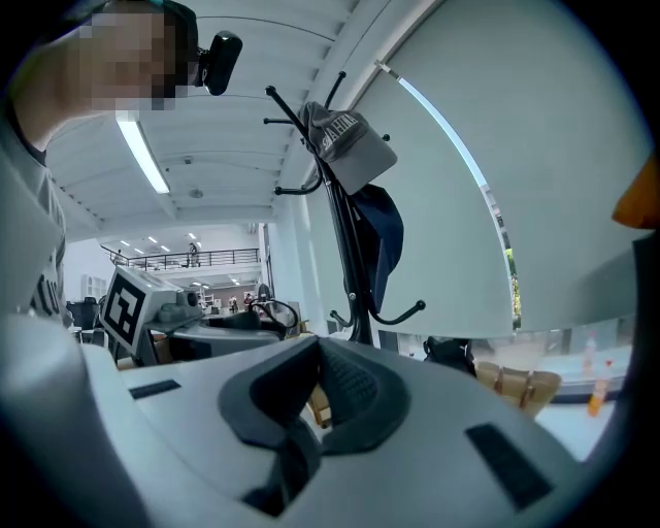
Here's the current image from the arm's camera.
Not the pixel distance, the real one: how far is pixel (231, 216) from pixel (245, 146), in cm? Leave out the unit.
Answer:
142.5
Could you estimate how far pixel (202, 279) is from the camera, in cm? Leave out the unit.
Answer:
339.2
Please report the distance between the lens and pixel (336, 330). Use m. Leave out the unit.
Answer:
1.849
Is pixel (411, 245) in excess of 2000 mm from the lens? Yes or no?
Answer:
no
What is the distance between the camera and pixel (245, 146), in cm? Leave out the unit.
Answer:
155.0
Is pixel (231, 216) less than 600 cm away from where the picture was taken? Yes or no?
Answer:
yes
